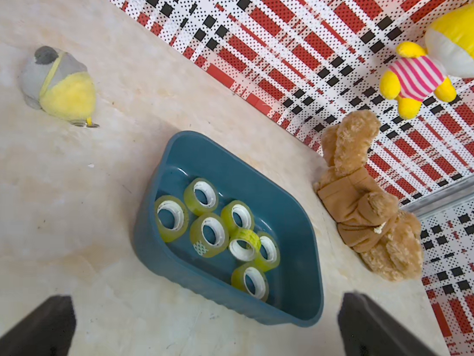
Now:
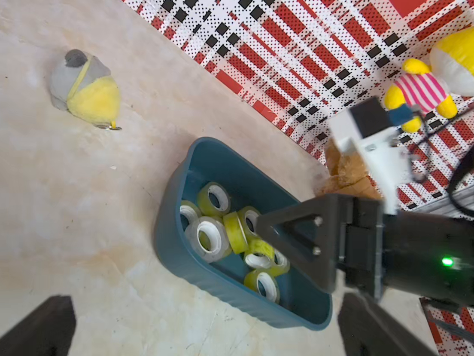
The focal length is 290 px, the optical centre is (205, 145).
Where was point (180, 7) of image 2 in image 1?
[165, 1]
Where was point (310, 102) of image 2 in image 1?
[305, 93]
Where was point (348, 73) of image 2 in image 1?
[342, 60]
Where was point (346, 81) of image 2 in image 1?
[341, 69]
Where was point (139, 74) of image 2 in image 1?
[122, 71]
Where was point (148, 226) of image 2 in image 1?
[128, 225]
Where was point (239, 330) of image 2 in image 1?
[226, 328]
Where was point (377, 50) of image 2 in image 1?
[370, 35]
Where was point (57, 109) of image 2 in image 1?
[31, 108]
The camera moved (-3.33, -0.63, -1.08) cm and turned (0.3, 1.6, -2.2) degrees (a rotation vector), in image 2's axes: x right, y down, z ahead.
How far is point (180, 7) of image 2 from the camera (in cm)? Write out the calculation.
Match in image 1: (165, 1)
Lens distortion: small, but non-square pixels can throw off triangulation
Depth: about 56.8 cm
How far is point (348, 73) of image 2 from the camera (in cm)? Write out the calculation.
Match in image 1: (342, 60)
Lens distortion: small, but non-square pixels can throw off triangulation
Depth: about 62.4 cm
